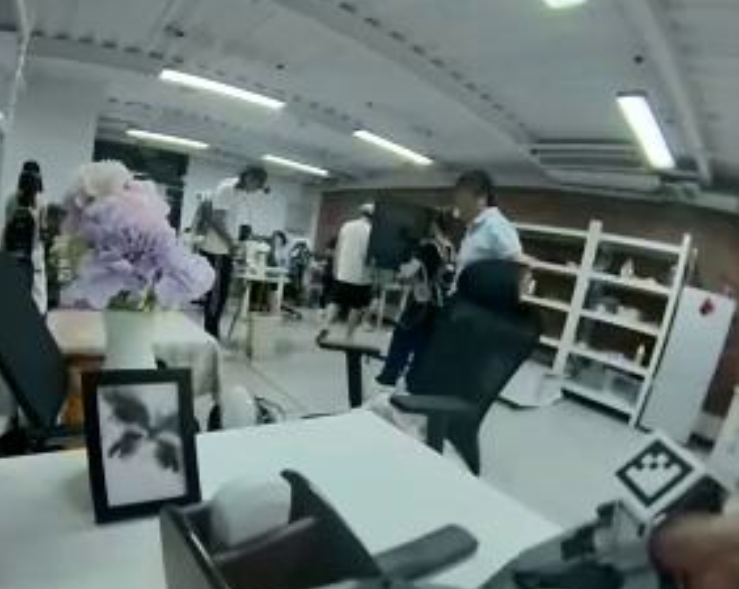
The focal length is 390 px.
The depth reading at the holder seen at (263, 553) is 20 cm.
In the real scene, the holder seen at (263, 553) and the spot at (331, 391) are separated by 281 cm, point to point.
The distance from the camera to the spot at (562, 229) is 443 cm.
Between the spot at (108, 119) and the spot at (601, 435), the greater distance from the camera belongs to the spot at (108, 119).
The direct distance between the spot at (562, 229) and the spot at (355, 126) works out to 281 cm.
